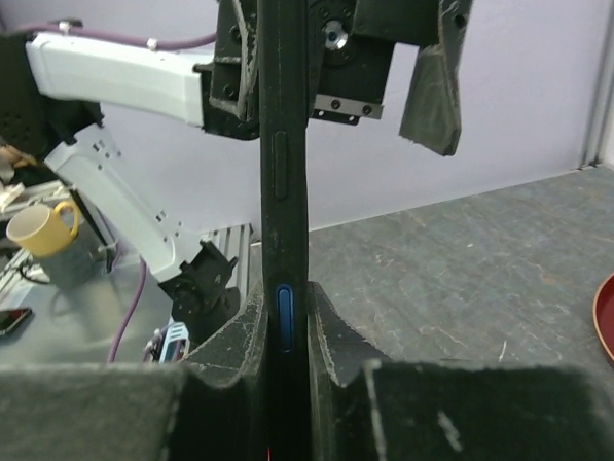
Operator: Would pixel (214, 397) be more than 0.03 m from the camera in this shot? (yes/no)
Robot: yes
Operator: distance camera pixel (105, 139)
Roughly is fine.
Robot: 0.45 m
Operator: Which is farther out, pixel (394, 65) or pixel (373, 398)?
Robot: pixel (394, 65)
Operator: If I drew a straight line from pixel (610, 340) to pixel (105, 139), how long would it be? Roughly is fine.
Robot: 0.63 m
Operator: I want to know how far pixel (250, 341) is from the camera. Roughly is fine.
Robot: 0.09 m
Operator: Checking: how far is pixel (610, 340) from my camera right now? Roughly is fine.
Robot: 0.47 m
